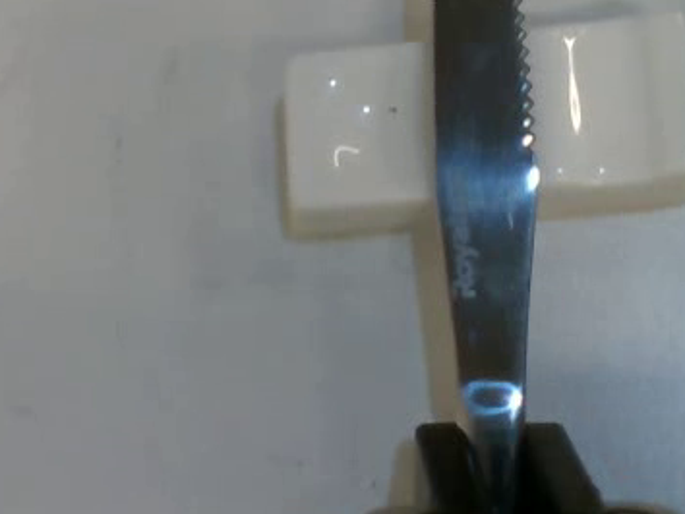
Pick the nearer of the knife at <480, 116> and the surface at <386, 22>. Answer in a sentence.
Out of the knife at <480, 116> and the surface at <386, 22>, closest to the camera is the knife at <480, 116>.
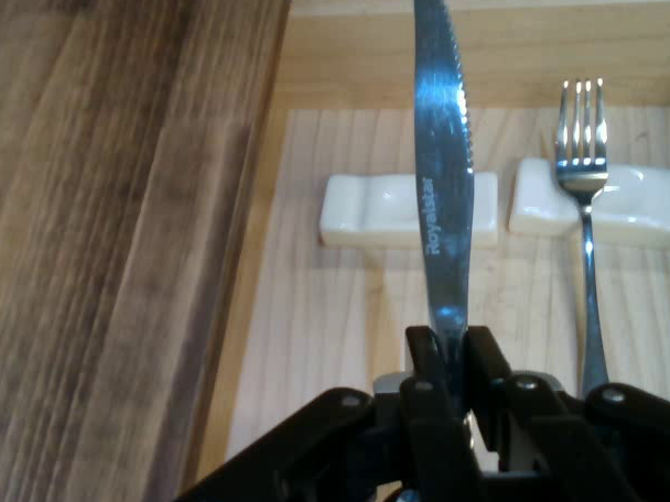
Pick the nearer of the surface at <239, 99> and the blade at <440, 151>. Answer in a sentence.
Out of the surface at <239, 99> and the blade at <440, 151>, closest to the camera is the blade at <440, 151>.
